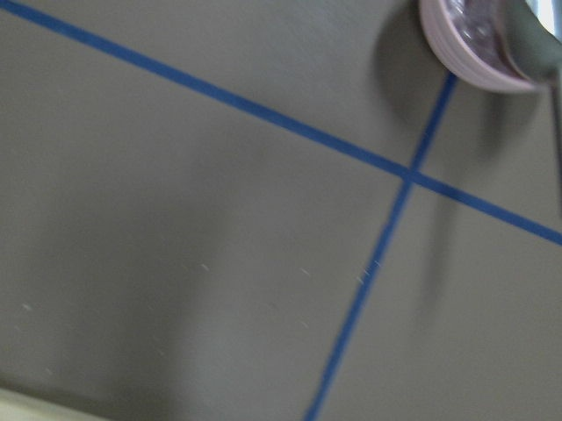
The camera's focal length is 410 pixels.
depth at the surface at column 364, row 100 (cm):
32.4
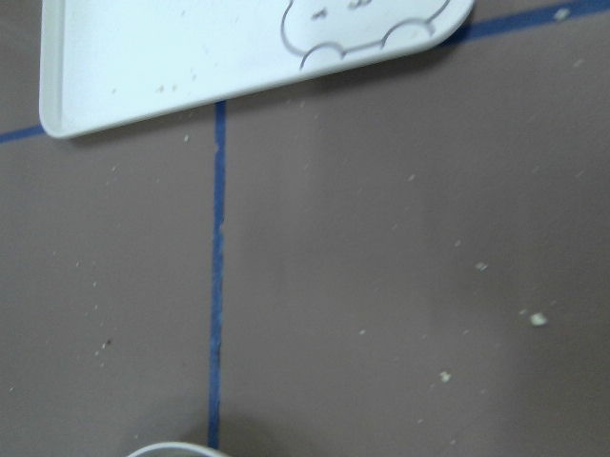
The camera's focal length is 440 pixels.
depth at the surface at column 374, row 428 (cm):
26.3
